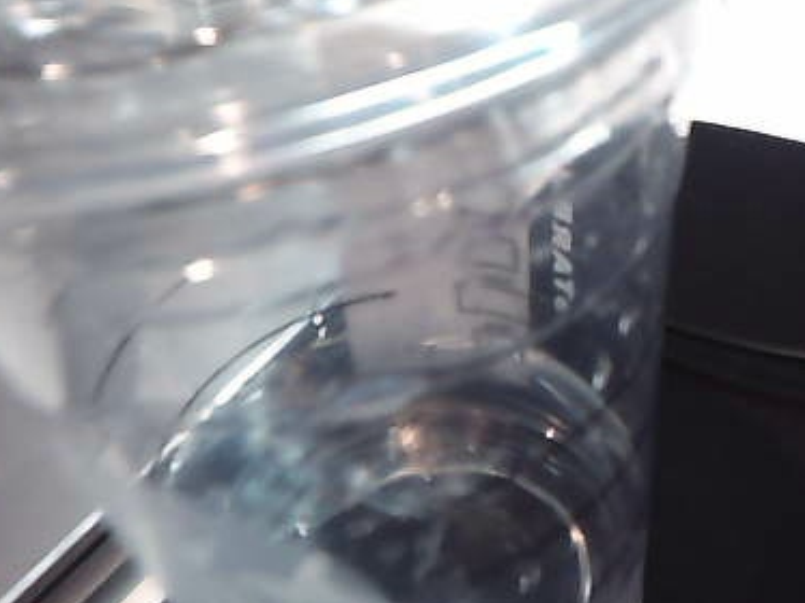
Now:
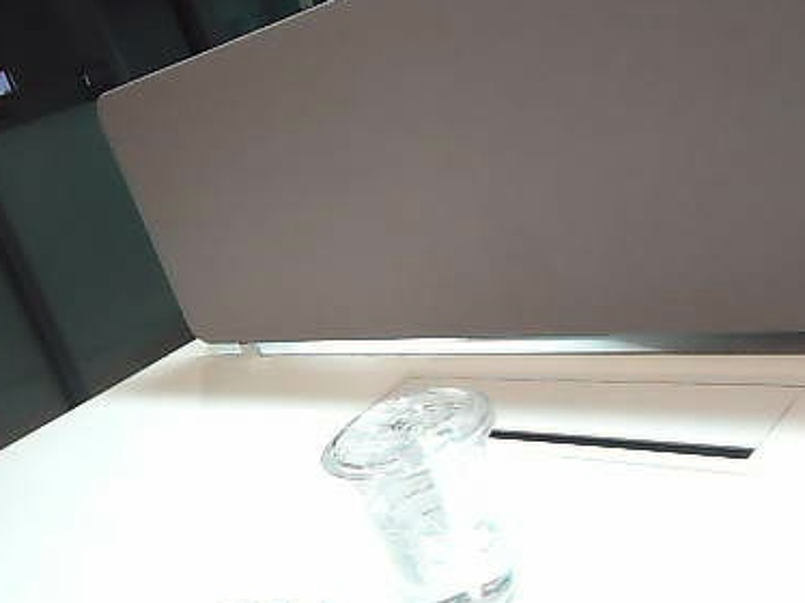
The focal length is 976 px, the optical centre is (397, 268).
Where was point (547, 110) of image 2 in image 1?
out of view
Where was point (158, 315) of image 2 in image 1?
out of view
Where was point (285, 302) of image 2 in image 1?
out of view
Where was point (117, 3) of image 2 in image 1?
out of view
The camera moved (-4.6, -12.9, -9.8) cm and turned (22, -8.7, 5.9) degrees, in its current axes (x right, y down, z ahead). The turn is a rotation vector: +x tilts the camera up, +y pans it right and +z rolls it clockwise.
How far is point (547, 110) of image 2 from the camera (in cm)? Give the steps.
In image 1: out of view, so can't triangulate
Estimated depth ≈ 72.8 cm
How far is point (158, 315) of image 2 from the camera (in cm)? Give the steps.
In image 1: out of view, so can't triangulate
Estimated depth ≈ 377.5 cm
